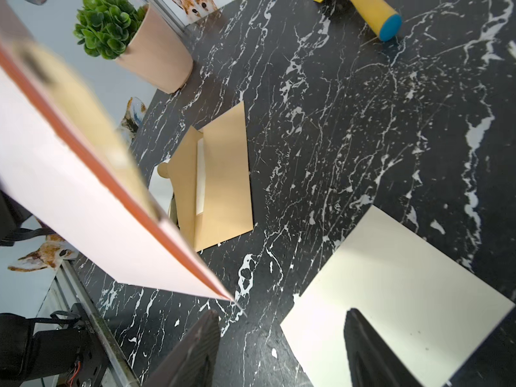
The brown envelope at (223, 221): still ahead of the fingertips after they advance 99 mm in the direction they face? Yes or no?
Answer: yes
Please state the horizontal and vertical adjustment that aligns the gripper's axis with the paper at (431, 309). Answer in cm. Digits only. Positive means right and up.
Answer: (+10.7, -5.0)
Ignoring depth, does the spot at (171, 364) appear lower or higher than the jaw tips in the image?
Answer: lower
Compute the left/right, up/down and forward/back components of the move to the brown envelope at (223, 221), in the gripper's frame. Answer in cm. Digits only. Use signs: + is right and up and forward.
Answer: (-8.3, -7.4, +18.9)
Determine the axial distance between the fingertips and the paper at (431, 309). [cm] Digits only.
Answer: 4.3
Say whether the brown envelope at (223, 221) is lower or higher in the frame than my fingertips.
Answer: higher
